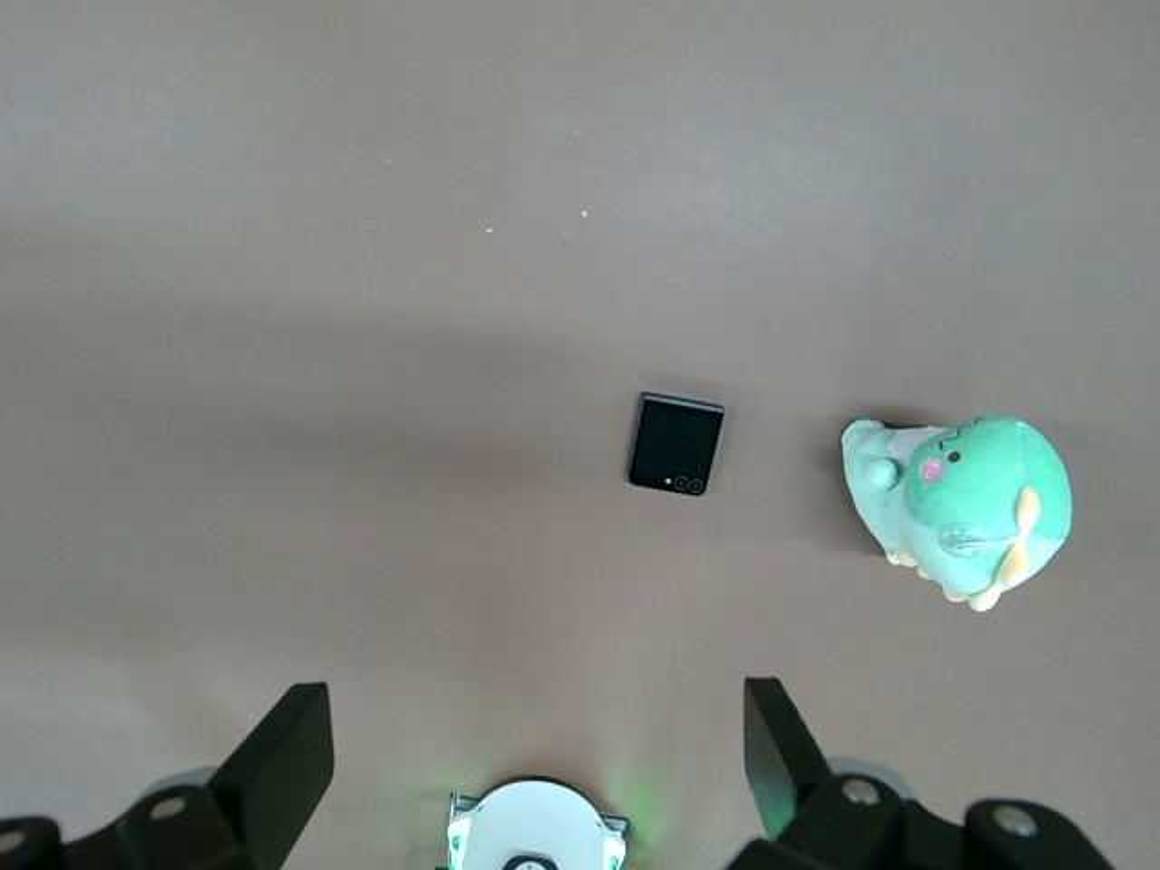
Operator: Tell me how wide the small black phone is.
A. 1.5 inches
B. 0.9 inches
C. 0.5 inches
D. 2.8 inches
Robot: D
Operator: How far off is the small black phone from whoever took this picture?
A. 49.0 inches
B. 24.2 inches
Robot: B
